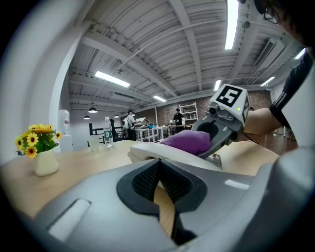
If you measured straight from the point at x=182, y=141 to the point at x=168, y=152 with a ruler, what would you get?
4 cm

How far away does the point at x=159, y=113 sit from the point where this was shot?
523 cm

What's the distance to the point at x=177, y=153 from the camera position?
11 cm

